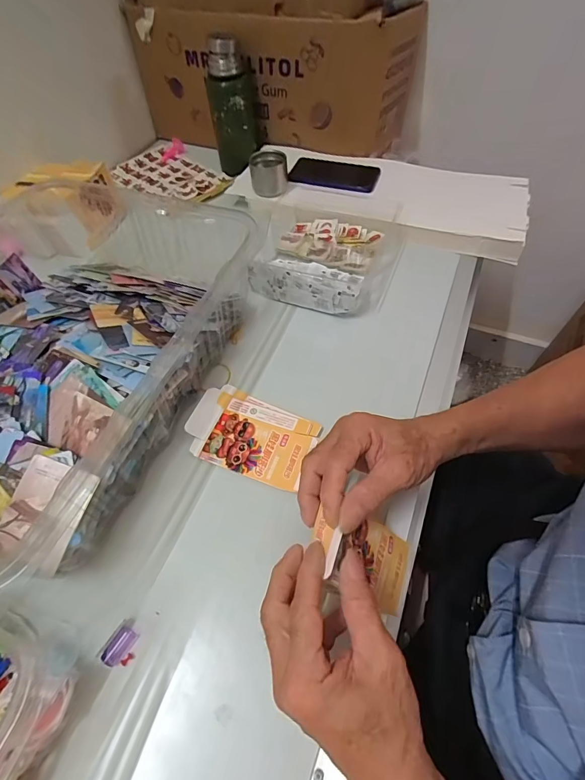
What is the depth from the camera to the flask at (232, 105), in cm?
70.7
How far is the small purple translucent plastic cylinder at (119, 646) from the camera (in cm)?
32.3
